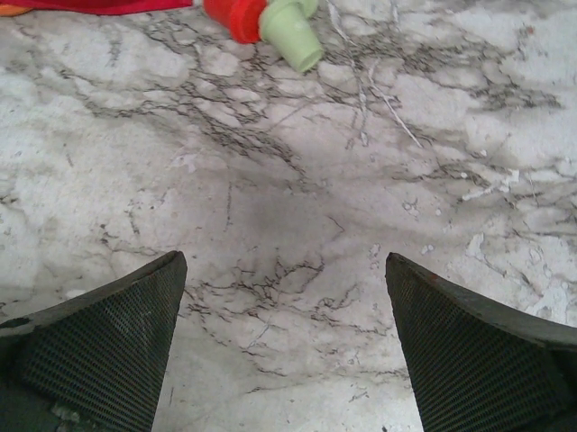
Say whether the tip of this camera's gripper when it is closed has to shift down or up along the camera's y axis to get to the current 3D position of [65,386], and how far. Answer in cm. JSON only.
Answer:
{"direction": "down", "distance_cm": 1.8}

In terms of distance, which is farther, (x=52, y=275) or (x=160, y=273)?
(x=52, y=275)

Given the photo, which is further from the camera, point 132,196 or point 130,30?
point 130,30

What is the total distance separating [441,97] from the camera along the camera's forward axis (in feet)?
0.849

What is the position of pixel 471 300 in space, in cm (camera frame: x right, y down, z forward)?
(4.8, 2.2, 9.2)

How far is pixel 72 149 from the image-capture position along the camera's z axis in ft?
0.800

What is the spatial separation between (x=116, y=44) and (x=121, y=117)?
2.53 inches

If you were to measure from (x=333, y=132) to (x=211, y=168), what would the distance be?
0.291 feet

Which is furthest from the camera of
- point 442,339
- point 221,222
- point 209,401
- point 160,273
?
point 221,222

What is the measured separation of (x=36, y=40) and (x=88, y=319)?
28.5cm

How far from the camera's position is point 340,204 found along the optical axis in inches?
9.28

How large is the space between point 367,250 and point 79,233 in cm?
18.7

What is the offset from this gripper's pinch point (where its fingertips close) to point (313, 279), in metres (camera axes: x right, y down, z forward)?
(0.022, 0.021, 0.073)

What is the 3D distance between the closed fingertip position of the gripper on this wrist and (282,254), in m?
0.077

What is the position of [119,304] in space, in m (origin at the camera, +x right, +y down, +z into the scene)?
(-0.046, 0.024, 0.095)

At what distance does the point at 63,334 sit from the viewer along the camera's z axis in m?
0.073

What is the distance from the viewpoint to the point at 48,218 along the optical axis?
0.757 ft

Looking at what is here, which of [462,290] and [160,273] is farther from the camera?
[160,273]

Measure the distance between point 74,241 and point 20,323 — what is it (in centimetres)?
16.8

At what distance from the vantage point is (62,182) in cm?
23.7

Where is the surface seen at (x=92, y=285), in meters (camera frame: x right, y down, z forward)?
(-0.123, 0.043, 0.219)

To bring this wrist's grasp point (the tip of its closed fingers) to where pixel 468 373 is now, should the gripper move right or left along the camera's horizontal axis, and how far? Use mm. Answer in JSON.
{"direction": "right", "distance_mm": 47}

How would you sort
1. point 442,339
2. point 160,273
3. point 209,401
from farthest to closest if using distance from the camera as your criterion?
point 209,401, point 160,273, point 442,339

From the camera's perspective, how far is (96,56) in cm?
26.5

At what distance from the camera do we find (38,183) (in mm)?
237

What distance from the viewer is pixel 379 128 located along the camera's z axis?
251 millimetres

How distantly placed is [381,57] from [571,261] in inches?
7.59
